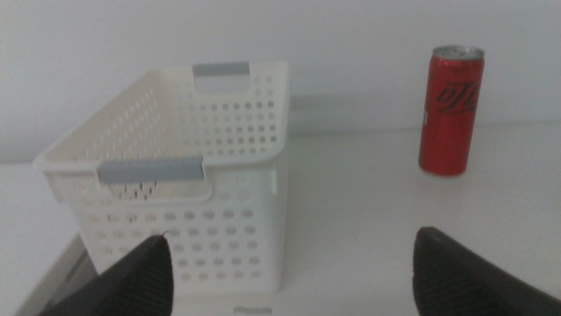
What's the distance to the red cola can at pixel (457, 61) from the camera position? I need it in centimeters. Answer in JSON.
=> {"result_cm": 41.3}
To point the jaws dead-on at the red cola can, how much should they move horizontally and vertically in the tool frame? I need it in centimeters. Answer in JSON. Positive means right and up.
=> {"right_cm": 17.9, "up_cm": 1.9}
